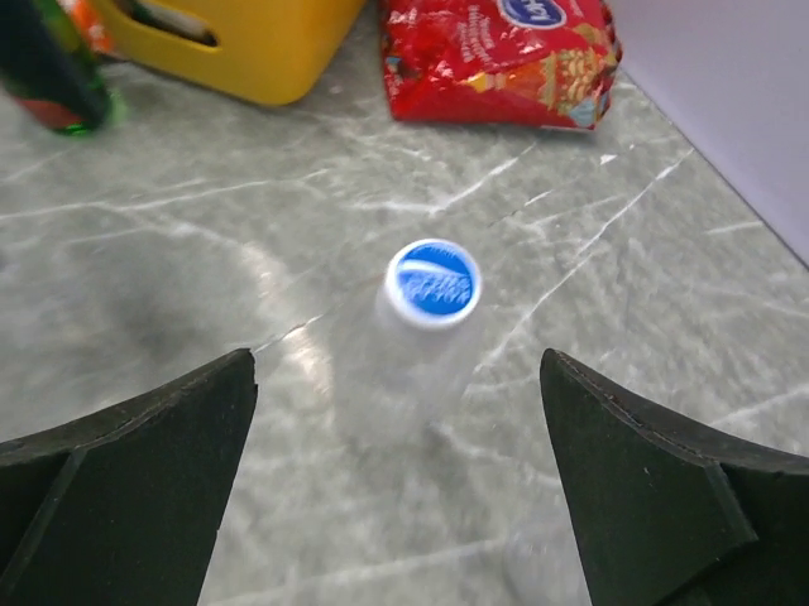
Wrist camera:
**Distance from the end of the fingers to the bottle @ (406, 394), please.**
20.6 centimeters

